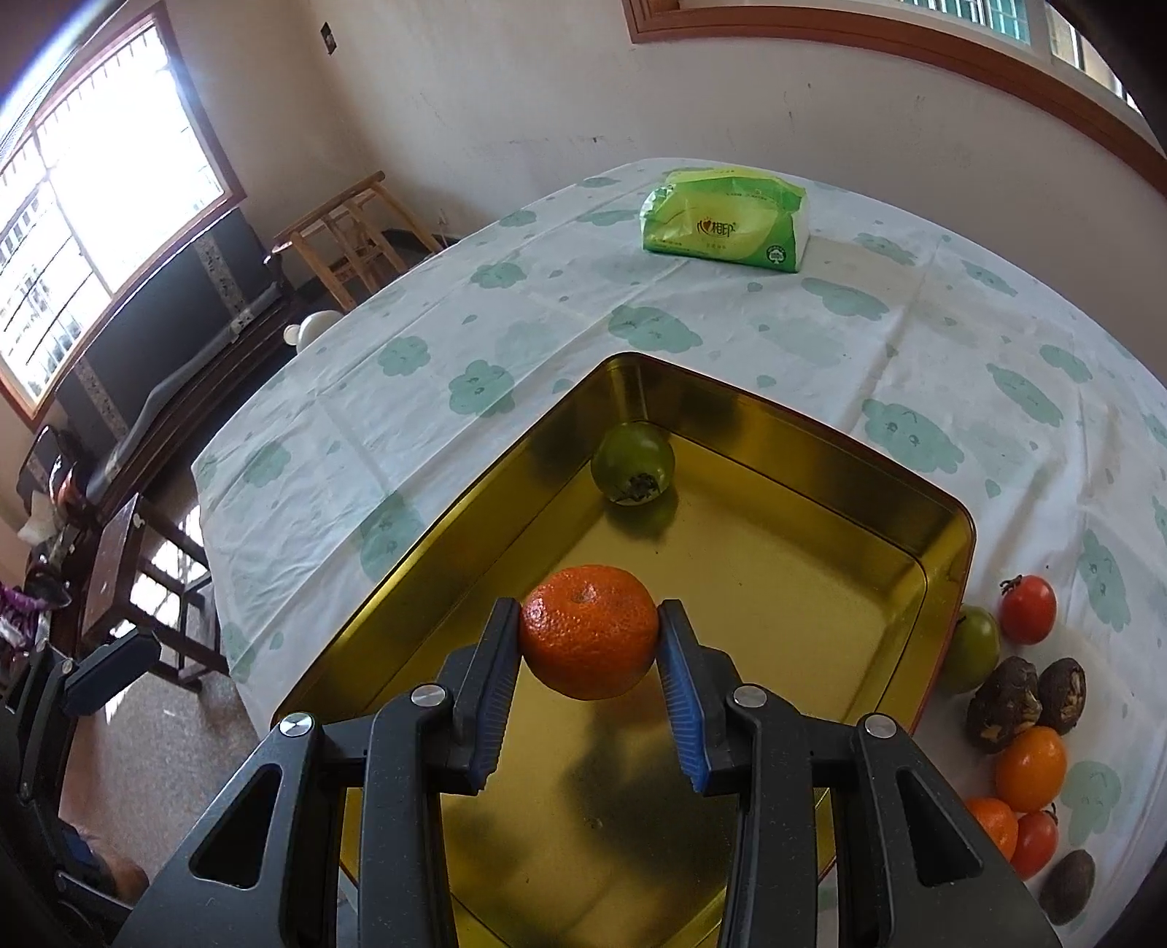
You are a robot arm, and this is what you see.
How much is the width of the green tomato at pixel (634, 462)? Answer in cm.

around 3.6 cm

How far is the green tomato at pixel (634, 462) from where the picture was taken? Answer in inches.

around 7.4 in

